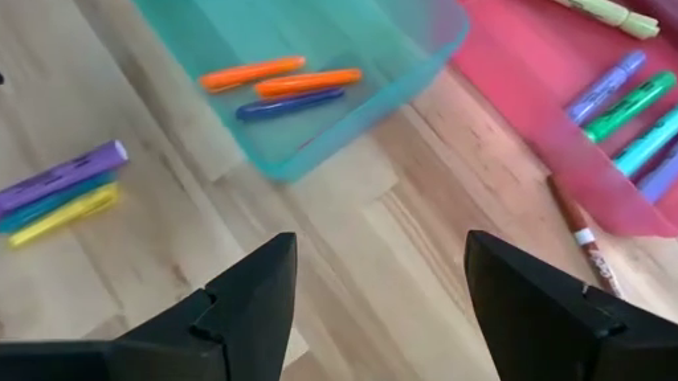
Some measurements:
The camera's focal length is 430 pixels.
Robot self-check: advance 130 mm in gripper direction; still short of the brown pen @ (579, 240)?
Yes
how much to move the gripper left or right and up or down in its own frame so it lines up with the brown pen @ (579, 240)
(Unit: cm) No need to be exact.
16 cm to the right, then 10 cm down
